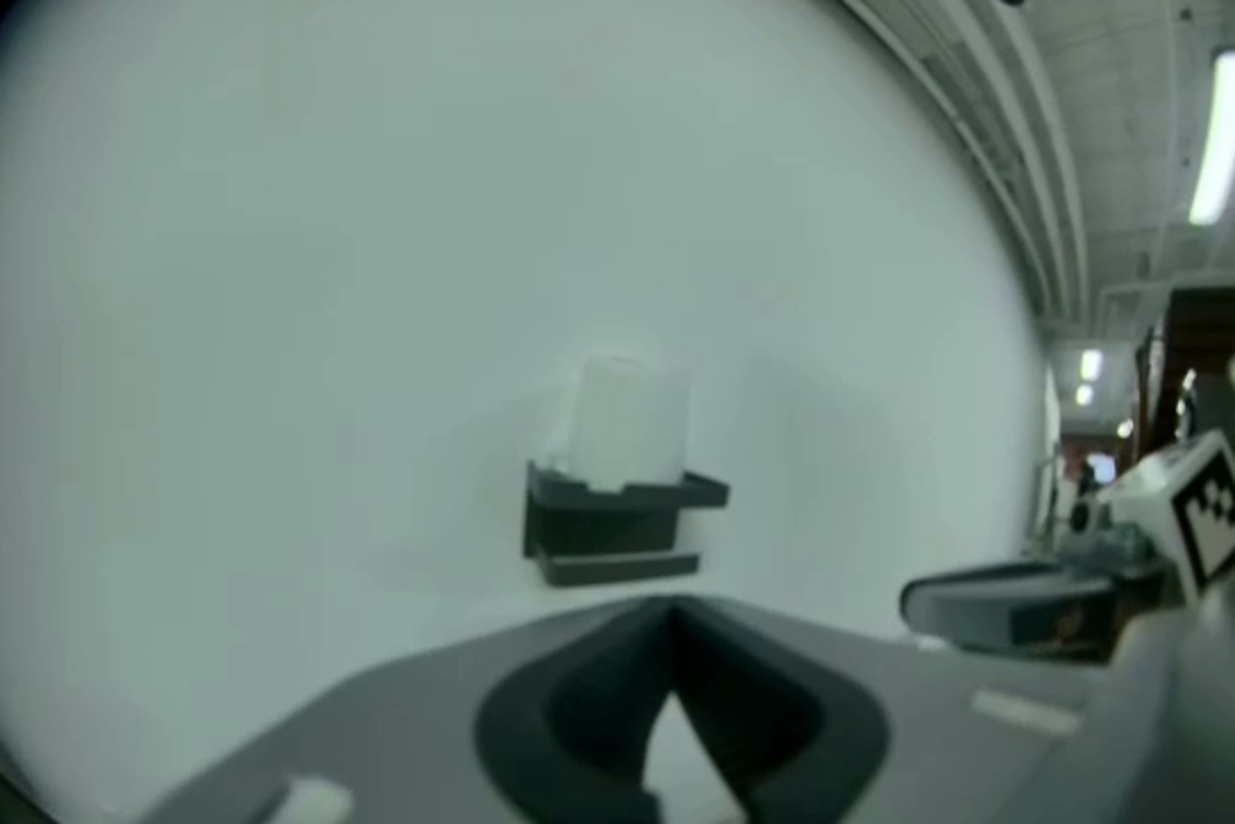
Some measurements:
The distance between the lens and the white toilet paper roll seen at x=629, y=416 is 26.4 centimeters.
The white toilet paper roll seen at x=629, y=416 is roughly 9.5 centimeters across.
